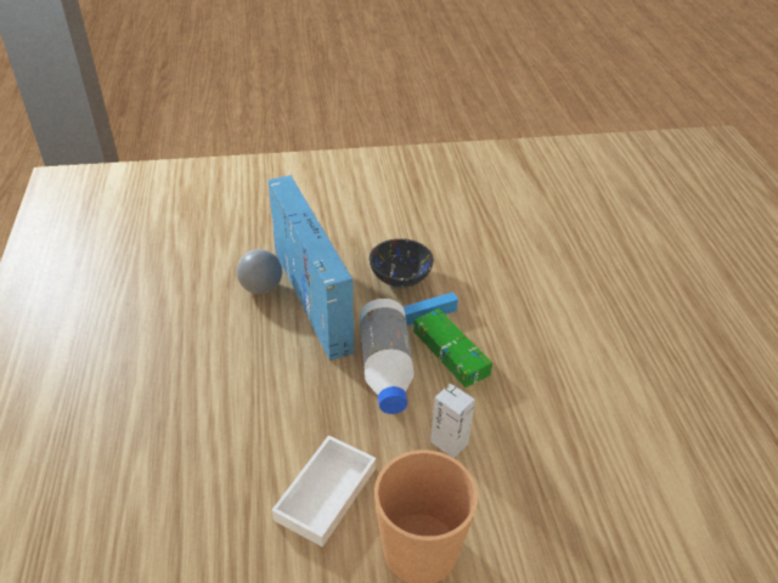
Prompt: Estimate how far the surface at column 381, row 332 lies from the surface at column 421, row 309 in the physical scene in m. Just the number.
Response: 0.09

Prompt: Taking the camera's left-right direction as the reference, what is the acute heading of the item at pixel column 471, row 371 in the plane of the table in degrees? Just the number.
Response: 57

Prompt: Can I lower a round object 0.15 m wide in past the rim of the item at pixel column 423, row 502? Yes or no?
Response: No.

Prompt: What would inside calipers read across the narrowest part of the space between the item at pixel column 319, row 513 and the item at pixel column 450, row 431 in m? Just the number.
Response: 0.07

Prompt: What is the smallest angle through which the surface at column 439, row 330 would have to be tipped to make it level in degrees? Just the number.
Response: 0

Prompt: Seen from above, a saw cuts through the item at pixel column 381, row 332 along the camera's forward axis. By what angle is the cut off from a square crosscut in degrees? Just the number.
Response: 85

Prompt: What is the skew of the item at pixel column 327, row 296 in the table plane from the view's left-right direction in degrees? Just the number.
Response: 67

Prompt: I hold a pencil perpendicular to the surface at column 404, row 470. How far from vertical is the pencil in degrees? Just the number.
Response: 85

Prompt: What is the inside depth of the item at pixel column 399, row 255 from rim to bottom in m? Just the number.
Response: 0.03

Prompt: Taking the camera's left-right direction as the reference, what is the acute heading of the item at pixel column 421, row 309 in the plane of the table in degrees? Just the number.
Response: 24

